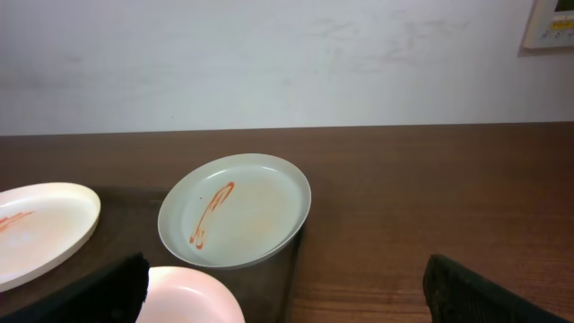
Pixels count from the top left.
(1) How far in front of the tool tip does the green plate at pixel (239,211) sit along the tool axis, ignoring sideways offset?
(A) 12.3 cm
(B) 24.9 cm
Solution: (B) 24.9 cm
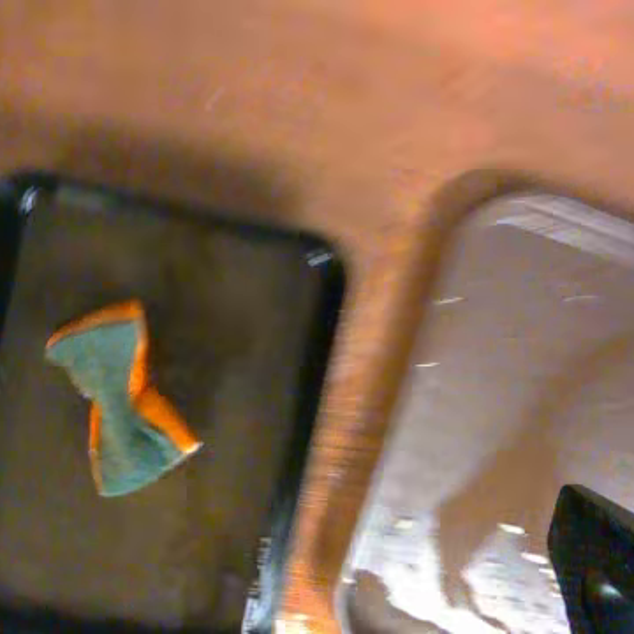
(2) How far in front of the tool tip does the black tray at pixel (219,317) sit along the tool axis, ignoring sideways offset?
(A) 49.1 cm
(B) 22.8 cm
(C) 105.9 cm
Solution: (B) 22.8 cm
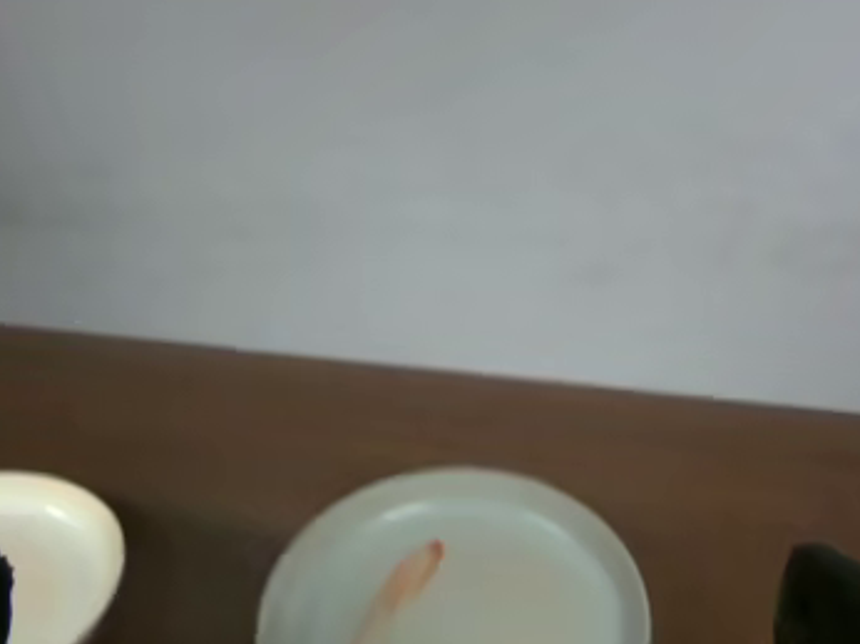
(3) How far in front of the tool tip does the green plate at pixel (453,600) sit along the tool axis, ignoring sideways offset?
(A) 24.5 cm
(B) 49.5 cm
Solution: (A) 24.5 cm
